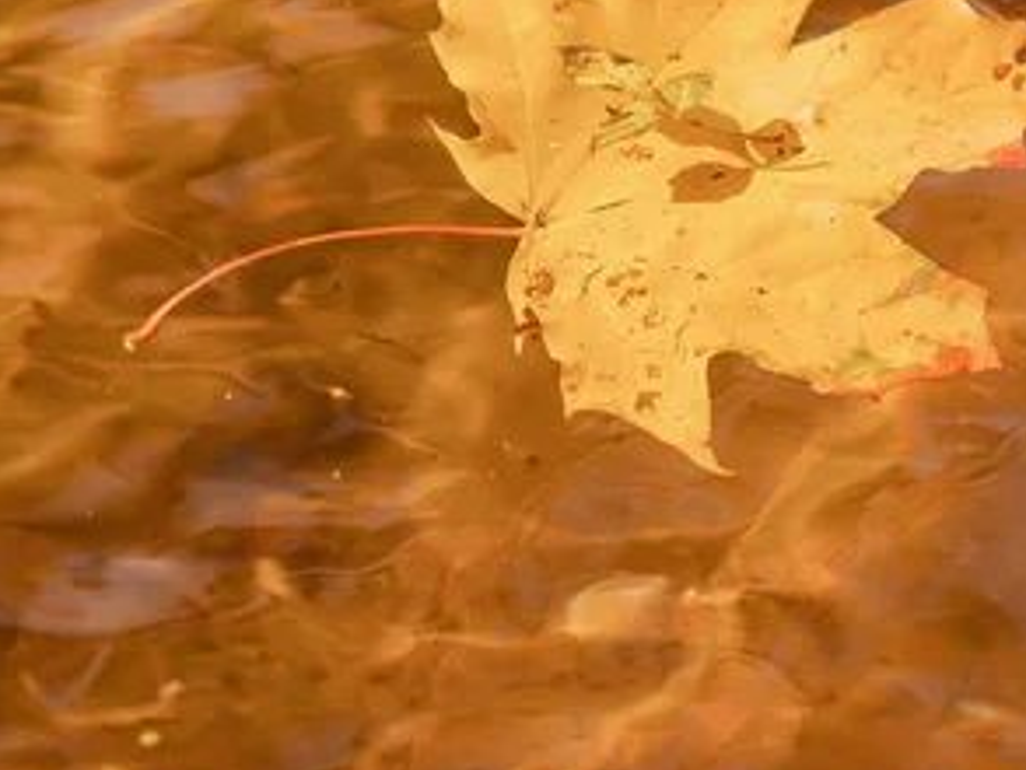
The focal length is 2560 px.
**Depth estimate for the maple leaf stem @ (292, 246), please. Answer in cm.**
46.9

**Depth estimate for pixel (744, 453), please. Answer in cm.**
47.1

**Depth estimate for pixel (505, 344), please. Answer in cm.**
46.9

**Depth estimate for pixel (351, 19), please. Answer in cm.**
46.6

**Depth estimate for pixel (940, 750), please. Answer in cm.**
47.5

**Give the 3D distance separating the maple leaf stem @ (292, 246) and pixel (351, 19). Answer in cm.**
4.3

